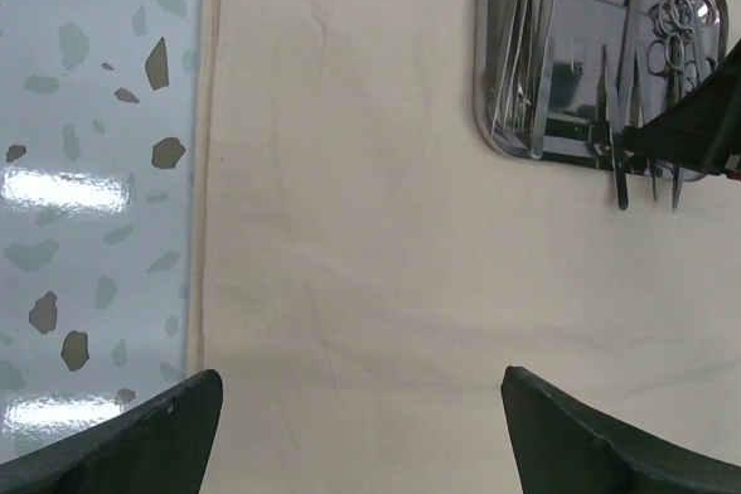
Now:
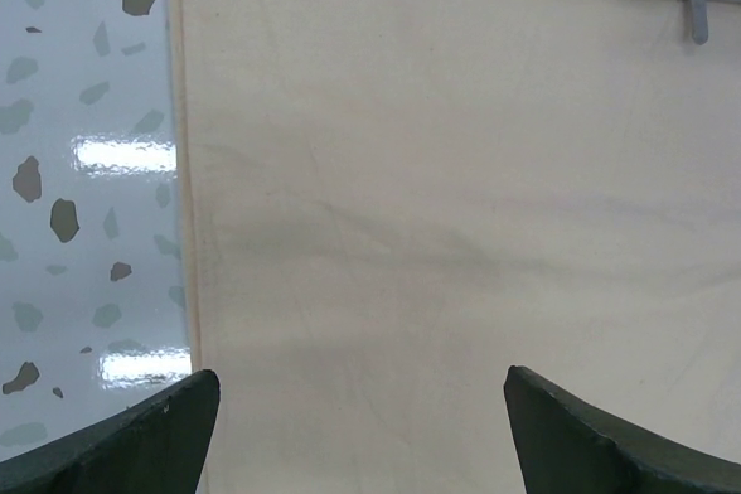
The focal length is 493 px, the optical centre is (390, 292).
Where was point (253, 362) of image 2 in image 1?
[240, 479]
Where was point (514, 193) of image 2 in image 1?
[475, 325]
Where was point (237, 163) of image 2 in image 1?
[240, 299]
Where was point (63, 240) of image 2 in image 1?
[69, 369]
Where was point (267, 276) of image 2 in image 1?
[259, 400]
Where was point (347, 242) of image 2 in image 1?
[332, 369]
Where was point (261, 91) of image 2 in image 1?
[267, 237]
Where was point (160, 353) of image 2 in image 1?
hidden
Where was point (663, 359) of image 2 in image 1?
hidden
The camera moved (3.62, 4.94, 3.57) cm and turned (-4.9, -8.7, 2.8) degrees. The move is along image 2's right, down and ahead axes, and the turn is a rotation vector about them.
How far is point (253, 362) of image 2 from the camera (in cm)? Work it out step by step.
Match in image 1: (240, 479)
Lens distortion: small
Without the rotation = (240, 479) rotated by (4.9, 8.7, -2.8) degrees = (329, 432)
Shift in x = 329 − 253 = 76 px
Pixels from centre = 329 − 390 = -61 px
Depth = (focal length × move right − pixels from centre × move ahead) ÷ shift = (493 × 3.62 − (-61) × 3.57) ÷ 76 = (1784.66 − (-217.77)) ÷ 76 = 2002.43 ÷ 76 = 26.3 cm
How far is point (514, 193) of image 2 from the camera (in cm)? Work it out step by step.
Match in image 1: (475, 325)
Lens distortion: small
Without the rotation = (475, 325) rotated by (4.9, 8.7, -2.8) degrees = (555, 277)
Shift in y = 277 − 193 = 84 px
Pixels from centre = 277 − 292 = -15 px
Depth = (focal length × move down − pixels from centre × move ahead) ÷ shift = (493 × 4.94 − (-15) × 3.57) ÷ 84 = (2435.42 − (-53.55)) ÷ 84 = 2488.97 ÷ 84 = 29.6 cm
